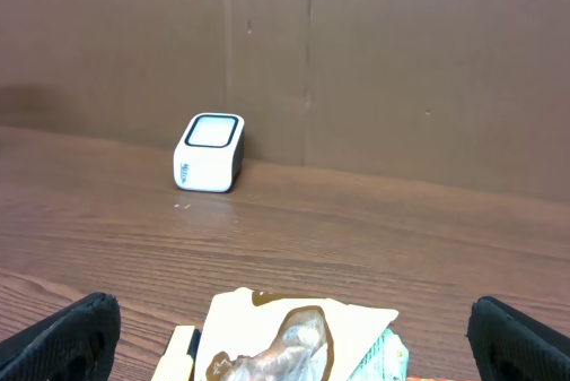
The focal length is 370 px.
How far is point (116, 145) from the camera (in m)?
0.71
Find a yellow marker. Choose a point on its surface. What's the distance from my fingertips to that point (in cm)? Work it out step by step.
Where the fingertips would meet: at (295, 313), depth ≈ 9.5 cm
Yellow marker: at (184, 349), depth ≈ 27.0 cm
Ahead = object depth − fingertip depth = 27.0 − 9.5 = 17.5 cm
Right of the fingertips ≈ -8.2 cm
Down from the fingertips ≈ 9.1 cm
Total distance = √(ahead² + right² + down²) = √(17.5² + (-8.2)² + 9.1²) = 21.4 cm
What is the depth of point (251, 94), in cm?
62.5
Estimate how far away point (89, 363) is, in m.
0.08
